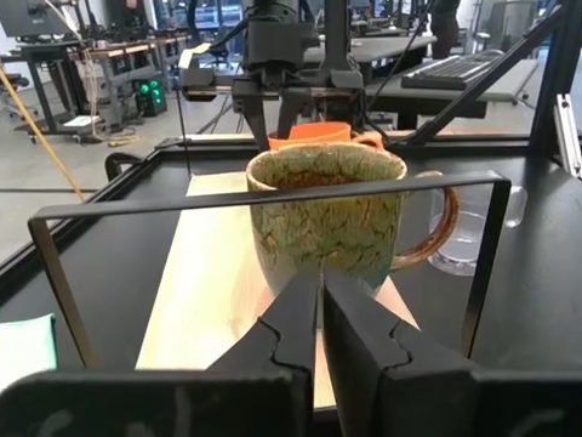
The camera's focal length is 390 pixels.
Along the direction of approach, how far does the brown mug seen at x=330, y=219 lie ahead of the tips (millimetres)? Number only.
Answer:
105
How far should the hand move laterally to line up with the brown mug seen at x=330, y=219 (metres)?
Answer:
right 0.016
